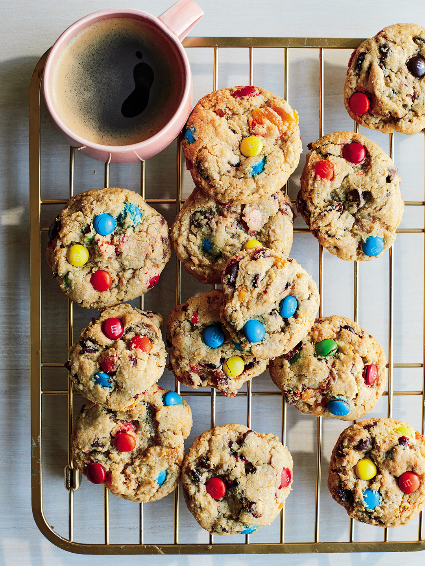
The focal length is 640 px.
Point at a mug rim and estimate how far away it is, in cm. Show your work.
Location: (87, 24)
Edges: (86, 16), (145, 148)
Apparent size = √((145 − 86)² + (148 − 16)²) = 145 px
Real size ≈ 7.7 cm
Depth = focal length × real size / apparent size = 640 × 7.7 / 145 = 34.0 cm
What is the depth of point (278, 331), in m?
0.34
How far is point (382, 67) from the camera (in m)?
0.37
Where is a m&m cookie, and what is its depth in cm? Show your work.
Location: (351, 195)
Edges: (335, 132), (366, 260)
Apparent size = √((366 − 335)² + (260 − 132)²) = 132 px
Real size ≈ 7.6 cm
Depth = focal length × real size / apparent size = 640 × 7.6 / 132 = 36.8 cm
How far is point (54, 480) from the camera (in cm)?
41.5
